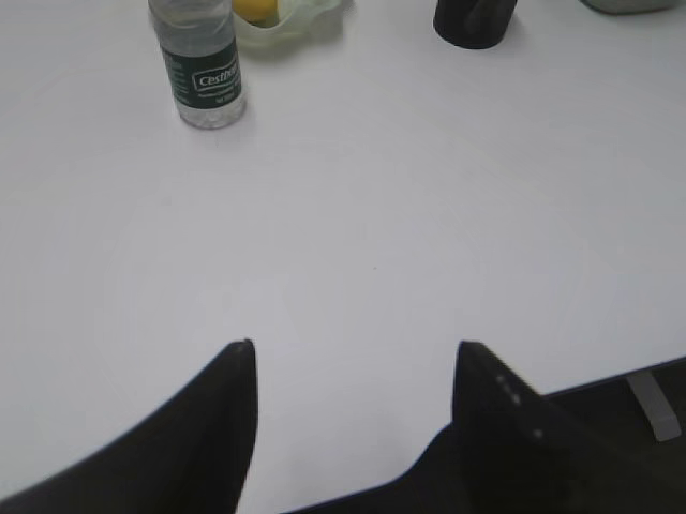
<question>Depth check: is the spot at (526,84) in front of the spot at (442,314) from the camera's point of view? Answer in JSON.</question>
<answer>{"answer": false}</answer>
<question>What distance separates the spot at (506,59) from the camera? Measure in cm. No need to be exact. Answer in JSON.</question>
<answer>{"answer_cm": 54}</answer>
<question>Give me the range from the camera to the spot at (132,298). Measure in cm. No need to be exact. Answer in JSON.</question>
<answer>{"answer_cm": 36}</answer>
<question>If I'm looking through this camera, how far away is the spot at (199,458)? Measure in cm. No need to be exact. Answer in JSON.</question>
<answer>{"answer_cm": 8}</answer>
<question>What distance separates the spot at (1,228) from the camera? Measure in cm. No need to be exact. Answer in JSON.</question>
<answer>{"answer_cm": 39}</answer>
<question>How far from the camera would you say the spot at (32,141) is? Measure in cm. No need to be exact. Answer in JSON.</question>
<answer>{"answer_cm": 43}</answer>
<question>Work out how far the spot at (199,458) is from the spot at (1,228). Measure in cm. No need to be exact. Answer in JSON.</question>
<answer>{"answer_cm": 38}</answer>
